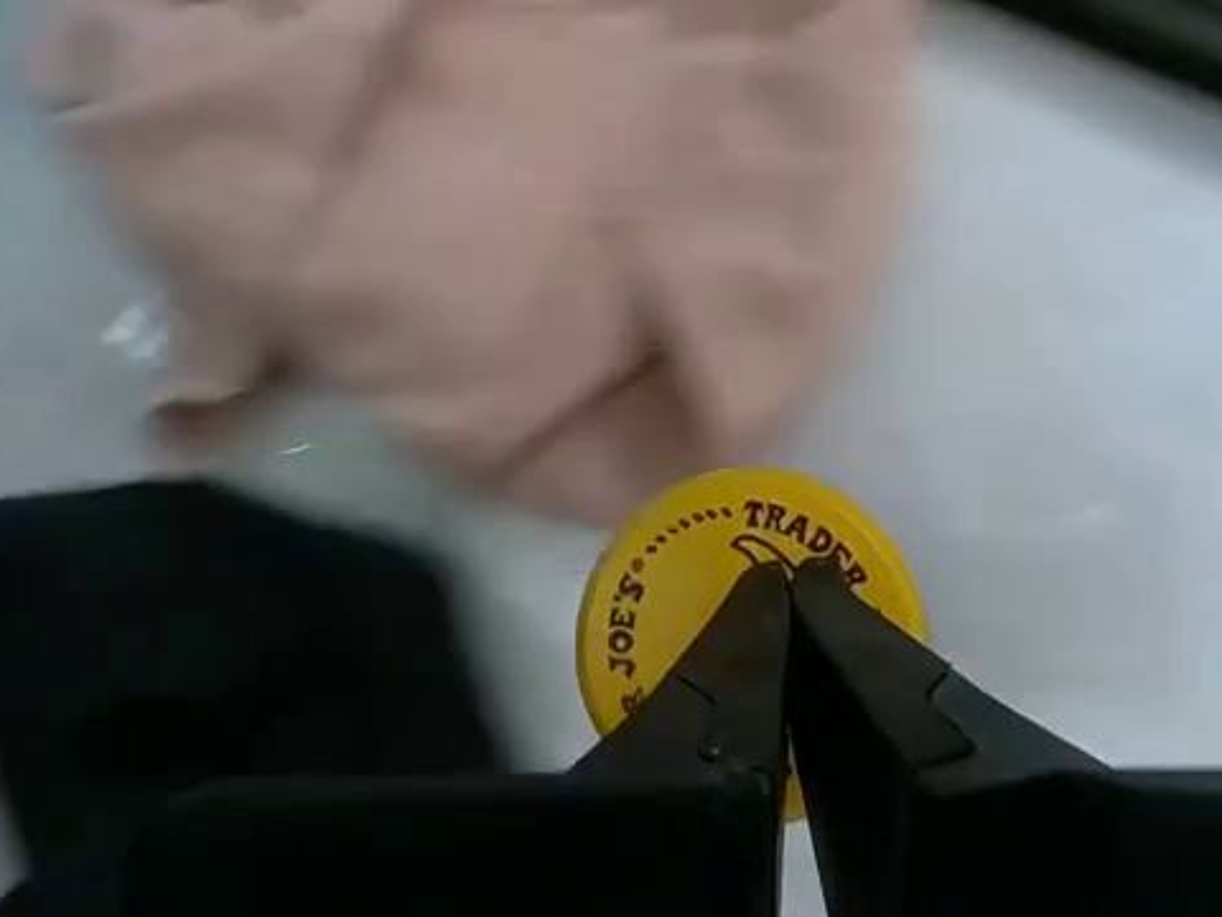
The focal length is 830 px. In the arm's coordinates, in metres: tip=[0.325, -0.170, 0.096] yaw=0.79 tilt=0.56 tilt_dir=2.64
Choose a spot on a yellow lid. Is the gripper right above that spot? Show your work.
Yellow lid: pixel (729, 520)
Where the gripper would land: (825, 606)
Error right in the image ~ -0.008 m
Error up in the image ~ 0.009 m
Image right, in the arm's axes = (cos(yaw), sin(yaw)) = (cos(0.79), sin(0.79)) = (0.704, 0.710)
Image up, in the arm's axes = (-sin(yaw), cos(yaw)) = (-0.710, 0.704)
Move = error right * image right + error up * image up = -0.008 * (0.704, 0.710) + 0.009 * (-0.710, 0.704) = (-0.012, 0.001) m
Target = tip + move = (0.325, -0.170) + (-0.012, 0.001) = (0.313, -0.169) m
Distance to move = sqrt((-0.012)**2 + 0.001**2) = 0.012 m
Lined up (within 0.02 m)? 0.012 < 0.02, so yes
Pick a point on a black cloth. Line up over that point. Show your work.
Black cloth: pixel (197, 638)
Where the gripper would land: (825, 606)
Error right in the image ~ -0.131 m
Error up in the image ~ -0.007 m
Image right, in the arm's axes = (cos(yaw), sin(yaw)) = (cos(0.79), sin(0.79)) = (0.704, 0.710)
Image up, in the arm's axes = (-sin(yaw), cos(yaw)) = (-0.710, 0.704)
Move = error right * image right + error up * image up = -0.131 * (0.704, 0.710) + (-0.007) * (-0.710, 0.704) = (-0.087, -0.098) m
Target = tip + move = (0.325, -0.170) + (-0.087, -0.098) = (0.238, -0.268) m
Distance to move = sqrt((-0.087)**2 + (-0.098)**2) = 0.131 m
Lined up already (within 0.02 m)? 0.131 >= 0.02, so no
